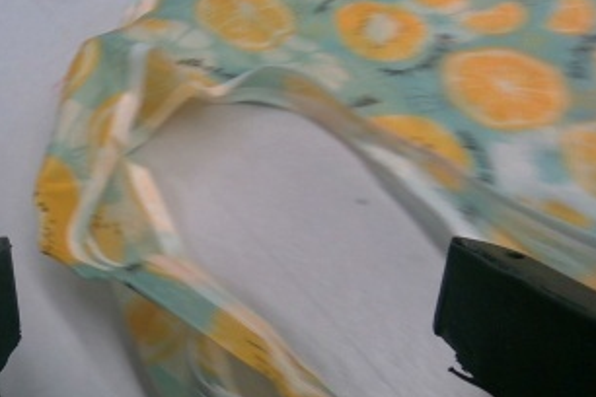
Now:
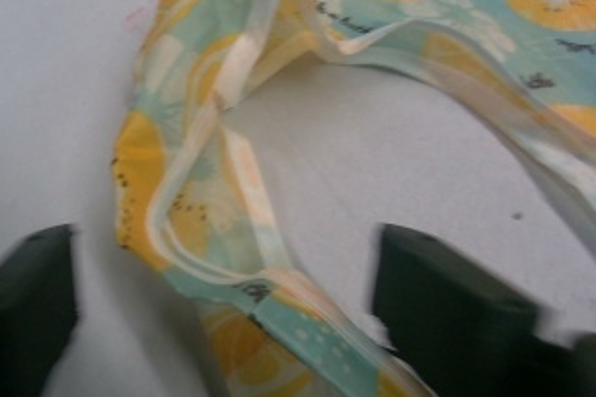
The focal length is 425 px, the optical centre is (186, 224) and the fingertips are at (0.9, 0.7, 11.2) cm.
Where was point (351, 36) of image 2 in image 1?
[220, 82]
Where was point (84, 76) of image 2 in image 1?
[20, 135]
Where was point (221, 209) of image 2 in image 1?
[130, 223]
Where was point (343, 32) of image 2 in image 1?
[216, 79]
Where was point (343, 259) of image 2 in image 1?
[232, 251]
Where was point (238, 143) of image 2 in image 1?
[139, 172]
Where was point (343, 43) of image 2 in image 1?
[212, 89]
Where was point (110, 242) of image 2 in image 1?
[37, 253]
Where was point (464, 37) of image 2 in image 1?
[305, 75]
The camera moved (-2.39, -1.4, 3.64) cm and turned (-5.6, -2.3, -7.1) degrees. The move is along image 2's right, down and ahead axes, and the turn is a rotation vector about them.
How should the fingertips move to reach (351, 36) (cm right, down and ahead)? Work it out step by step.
Same point in image 1: (220, 82)
Lens distortion: small
With the camera's turn undone = (220, 82) rotated by (5.6, 2.3, 7.1) degrees = (260, 40)
Parallax in x = 260 − 351 = -91 px
Pixels from centre = 260 − 186 = 74 px
Depth = (focal length × move right − pixels from centre × move ahead) / parallax = (425 × (-2.39) − 74 × 3.64) / (-91) = (-1015.75 − 269.36) / (-91) = -1285.11 / (-91) = 14.1 cm
Right of the camera = (x − centre x) × depth / focal length = (351 − 186) × 14.1 / 425 = 5.5 cm
Down from the camera = (y − centre y) × depth / focal length = (36 − 224) × 14.1 / 425 = -6.2 cm
Offset = (right, down, depth) − fingertips = (5.5, -6.2, 14.1) − (0.9, 0.7, 11.2) = (4.6, -6.9, 2.9) cm
Would the fingertips close on that exact spot? no
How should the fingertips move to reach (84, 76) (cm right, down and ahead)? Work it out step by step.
Same point in image 1: (20, 135)
Lens distortion: small
With the camera's turn undone = (20, 135) rotated by (5.6, 2.3, 7.1) degrees = (50, 73)
Parallax in x = 50 − 84 = -34 px
Pixels from centre = 50 − 186 = -136 px
Depth = (focal length × move right − pixels from centre × move ahead) / parallax = (425 × (-2.39) − (-136) × 3.64) / (-34) = (-1015.75 − (-495.04)) / (-34) = -520.71 / (-34) = 15.3 cm
Right of the camera = (x − centre x) × depth / focal length = (84 − 186) × 15.3 / 425 = -3.7 cm
Down from the camera = (y − centre y) × depth / focal length = (76 − 224) × 15.3 / 425 = -5.3 cm
Offset = (right, down, depth) − fingertips = (-3.7, -5.3, 15.3) − (0.9, 0.7, 11.2) = (-4.6, -6.0, 4.1) cm
Would the fingertips close on that exact spot? no
